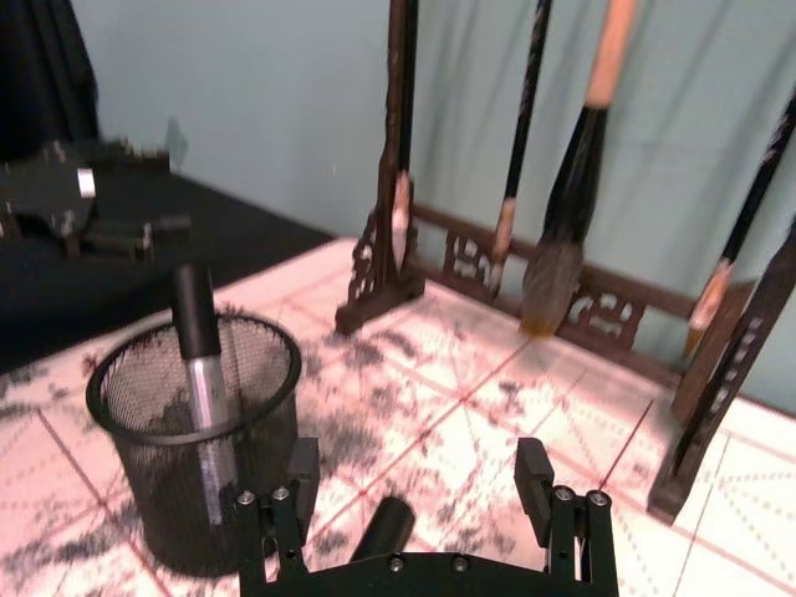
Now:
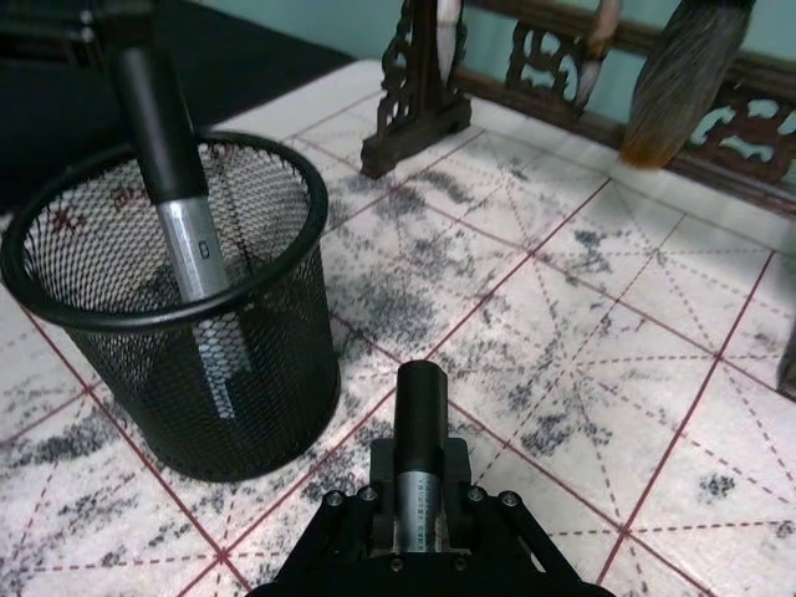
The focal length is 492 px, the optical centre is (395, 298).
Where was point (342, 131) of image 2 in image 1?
[321, 296]
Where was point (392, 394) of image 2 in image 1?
[345, 511]
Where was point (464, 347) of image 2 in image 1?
[405, 473]
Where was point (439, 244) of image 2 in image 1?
[392, 390]
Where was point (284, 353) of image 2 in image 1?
[264, 468]
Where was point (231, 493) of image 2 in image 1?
[212, 588]
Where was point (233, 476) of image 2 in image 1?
[214, 573]
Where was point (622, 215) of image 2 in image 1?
[537, 370]
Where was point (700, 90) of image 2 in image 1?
[560, 290]
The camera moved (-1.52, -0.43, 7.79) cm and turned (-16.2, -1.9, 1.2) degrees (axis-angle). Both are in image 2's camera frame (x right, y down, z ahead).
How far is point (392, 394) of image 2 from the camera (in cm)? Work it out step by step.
In image 1: (345, 511)
Lens distortion: small
Without the rotation = (345, 511) rotated by (16.2, 1.9, -1.2) degrees = (367, 361)
Disparity in y = 361 − 394 = -33 px
Pixels from centre = 361 − 298 = 63 px
Depth = (focal length × move down − pixels from centre × move ahead) / disparity = (492 × (-0.43) − 63 × 7.79) / (-33) = (-211.56 − 490.77) / (-33) = -702.33 / (-33) = 21.3 cm
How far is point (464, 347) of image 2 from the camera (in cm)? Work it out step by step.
In image 1: (405, 473)
Lens distortion: small
Without the rotation = (405, 473) rotated by (16.2, 1.9, -1.2) degrees = (422, 327)
Disparity in x = 422 − 464 = -42 px
Pixels from centre = 422 − 395 = 27 px
Depth = (focal length × move right − pixels from centre × move ahead) / disparity = (492 × (-1.52) − 27 × 7.79) / (-42) = (-747.84 − 210.33) / (-42) = -958.17 / (-42) = 22.8 cm
